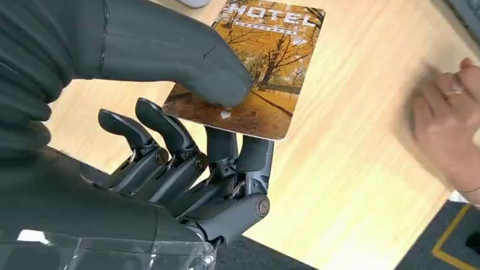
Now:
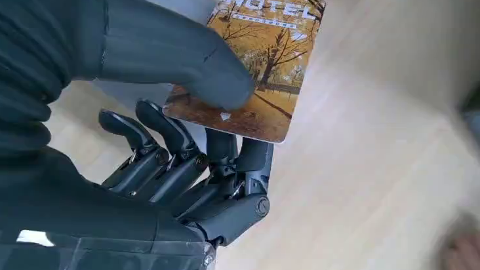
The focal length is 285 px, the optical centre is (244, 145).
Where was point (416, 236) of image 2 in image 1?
[374, 85]
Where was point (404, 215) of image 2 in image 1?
[361, 66]
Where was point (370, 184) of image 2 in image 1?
[327, 36]
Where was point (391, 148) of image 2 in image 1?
[343, 2]
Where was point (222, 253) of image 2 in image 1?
hidden
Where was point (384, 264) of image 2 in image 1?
[348, 110]
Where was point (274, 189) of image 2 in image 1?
hidden
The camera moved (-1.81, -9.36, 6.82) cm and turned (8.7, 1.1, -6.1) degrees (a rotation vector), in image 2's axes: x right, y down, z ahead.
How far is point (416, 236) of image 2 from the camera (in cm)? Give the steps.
Match in image 1: (374, 85)
Lens distortion: small
Without the rotation = (374, 85) rotated by (-8.7, -1.1, 6.1) degrees = (369, 143)
Shift in y = 143 - 236 = -93 px
Pixels from centre = 143 - 145 = -2 px
Depth = (focal length · move down - pixels from centre · move ahead) / shift = (285 · (-9.36) - (-2) · 6.82) / (-93) = (-2667.6 - (-13.64)) / (-93) = -2653.96 / (-93) = 28.5 cm
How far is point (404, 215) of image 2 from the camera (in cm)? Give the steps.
Match in image 1: (361, 66)
Lens distortion: small
Without the rotation = (361, 66) rotated by (-8.7, -1.1, 6.1) degrees = (357, 123)
Shift in y = 123 - 215 = -92 px
Pixels from centre = 123 - 145 = -22 px
Depth = (focal length · move down - pixels from centre · move ahead) / shift = (285 · (-9.36) - (-22) · 6.82) / (-92) = (-2667.6 - (-150.04)) / (-92) = -2517.56 / (-92) = 27.4 cm
